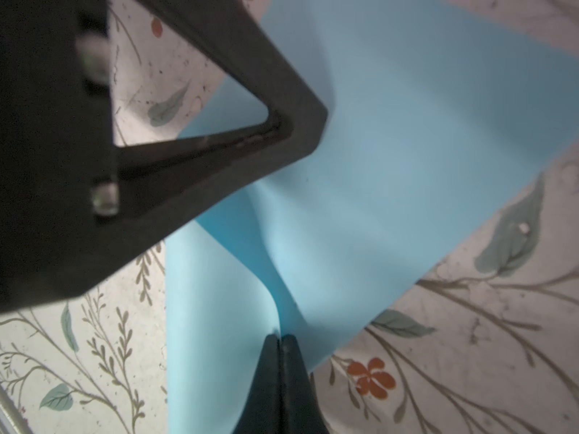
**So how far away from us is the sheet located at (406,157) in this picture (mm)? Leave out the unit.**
81

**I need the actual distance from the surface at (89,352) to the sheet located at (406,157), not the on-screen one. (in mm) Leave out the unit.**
182

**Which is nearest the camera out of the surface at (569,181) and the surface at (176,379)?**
surface at (569,181)

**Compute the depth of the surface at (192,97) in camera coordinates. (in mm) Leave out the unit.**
103

